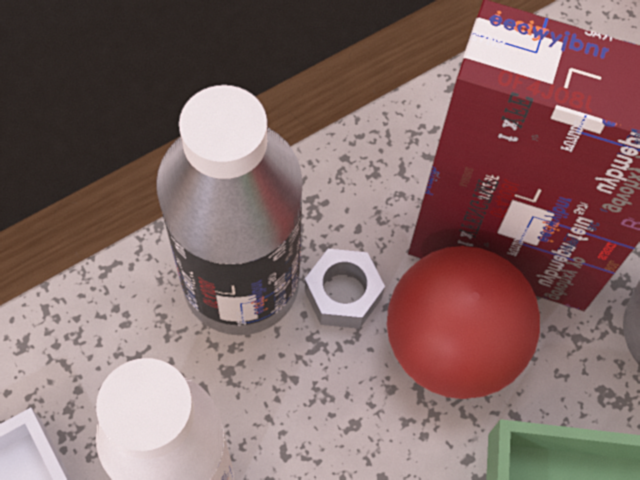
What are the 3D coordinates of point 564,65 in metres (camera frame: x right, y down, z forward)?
(0.085, -0.060, 0.362)

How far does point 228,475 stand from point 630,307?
0.654 ft

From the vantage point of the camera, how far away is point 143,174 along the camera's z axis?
1188mm

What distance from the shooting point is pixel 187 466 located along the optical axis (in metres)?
0.356

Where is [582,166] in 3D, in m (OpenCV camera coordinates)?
(0.096, -0.027, 0.383)

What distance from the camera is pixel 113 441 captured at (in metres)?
0.328

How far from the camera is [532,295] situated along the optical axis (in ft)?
1.461

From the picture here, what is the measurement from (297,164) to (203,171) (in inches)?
2.00

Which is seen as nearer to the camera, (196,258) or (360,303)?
(196,258)

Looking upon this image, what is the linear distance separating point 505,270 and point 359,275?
80 millimetres

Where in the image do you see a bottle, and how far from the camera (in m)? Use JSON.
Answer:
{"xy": [233, 212], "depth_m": 0.381}

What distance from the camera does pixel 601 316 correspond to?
49.8 centimetres

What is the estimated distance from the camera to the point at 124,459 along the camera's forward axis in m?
0.348

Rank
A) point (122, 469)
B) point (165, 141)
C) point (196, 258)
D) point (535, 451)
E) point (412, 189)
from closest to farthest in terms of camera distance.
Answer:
point (122, 469), point (196, 258), point (535, 451), point (412, 189), point (165, 141)

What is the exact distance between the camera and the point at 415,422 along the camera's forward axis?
18.70 inches

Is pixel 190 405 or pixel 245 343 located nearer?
pixel 190 405

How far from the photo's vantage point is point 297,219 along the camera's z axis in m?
0.412
